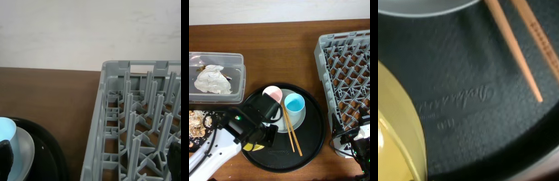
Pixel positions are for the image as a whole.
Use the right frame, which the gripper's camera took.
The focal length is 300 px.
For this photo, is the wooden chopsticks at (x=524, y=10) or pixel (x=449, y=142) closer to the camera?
The wooden chopsticks at (x=524, y=10).
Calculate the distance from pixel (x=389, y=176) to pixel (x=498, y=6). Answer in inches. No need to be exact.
~5 in.
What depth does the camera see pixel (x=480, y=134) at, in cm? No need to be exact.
~25 cm.
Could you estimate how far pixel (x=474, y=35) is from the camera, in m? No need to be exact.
~0.23 m.
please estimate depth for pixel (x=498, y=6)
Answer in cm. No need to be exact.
~20 cm.
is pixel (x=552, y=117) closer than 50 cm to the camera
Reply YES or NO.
YES.
